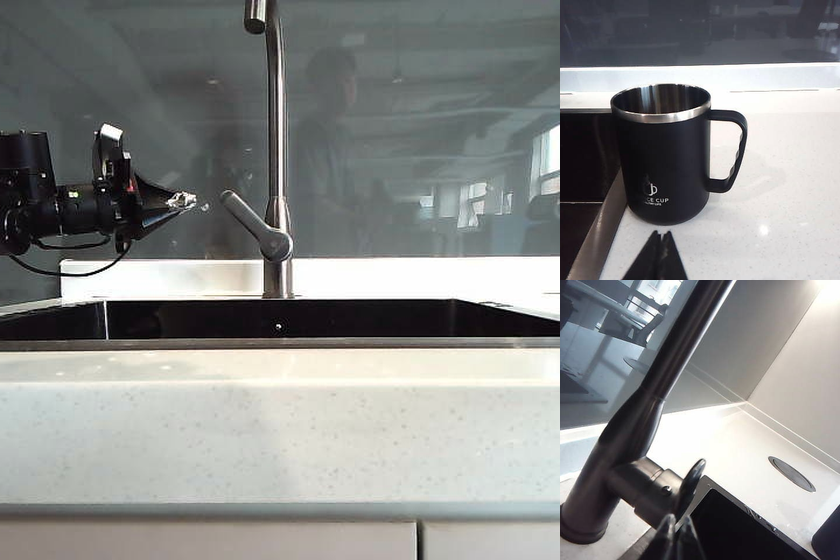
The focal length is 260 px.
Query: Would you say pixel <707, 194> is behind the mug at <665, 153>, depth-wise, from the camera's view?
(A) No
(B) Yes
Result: (B)
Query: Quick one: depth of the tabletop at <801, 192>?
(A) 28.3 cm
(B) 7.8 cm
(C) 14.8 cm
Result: (A)
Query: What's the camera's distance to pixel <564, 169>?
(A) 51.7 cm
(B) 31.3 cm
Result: (A)
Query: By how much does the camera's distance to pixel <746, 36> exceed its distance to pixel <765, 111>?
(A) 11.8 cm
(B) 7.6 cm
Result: (B)
